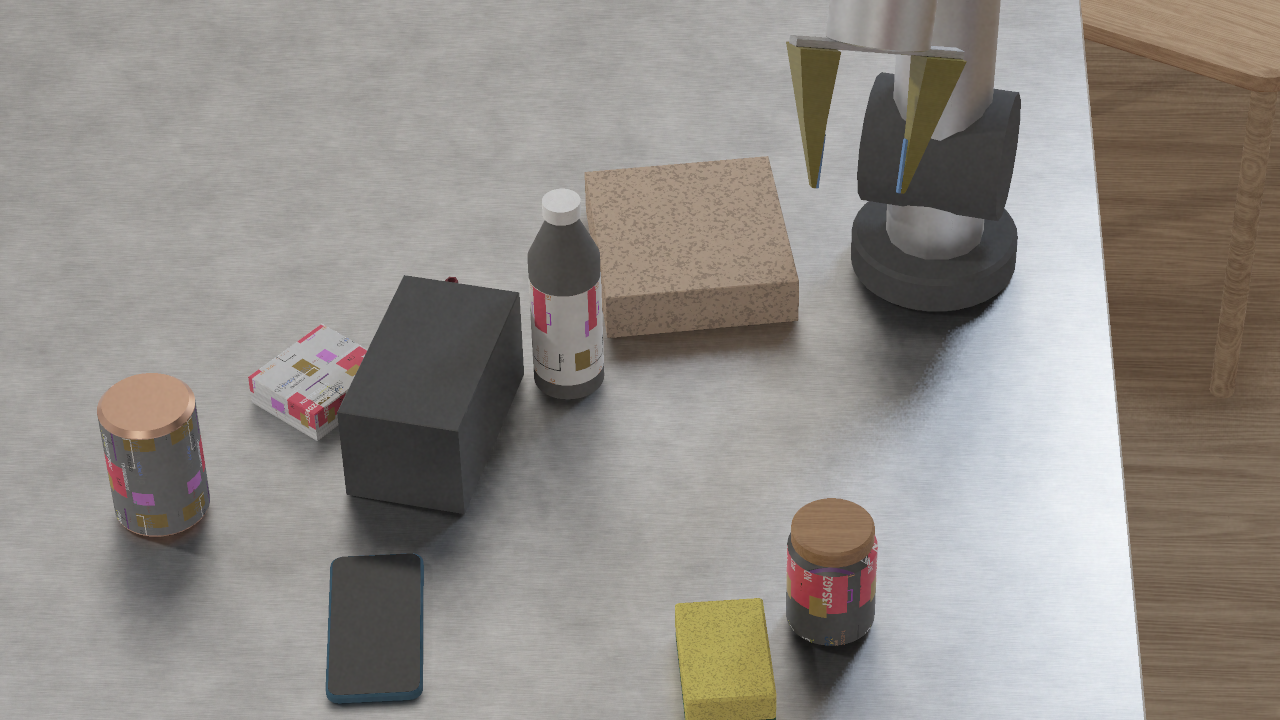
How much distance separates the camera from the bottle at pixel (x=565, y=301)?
about 2.4 meters
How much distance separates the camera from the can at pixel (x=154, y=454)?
about 2.3 meters
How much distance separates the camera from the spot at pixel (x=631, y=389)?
about 2.5 meters
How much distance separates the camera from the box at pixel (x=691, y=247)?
about 2.5 meters
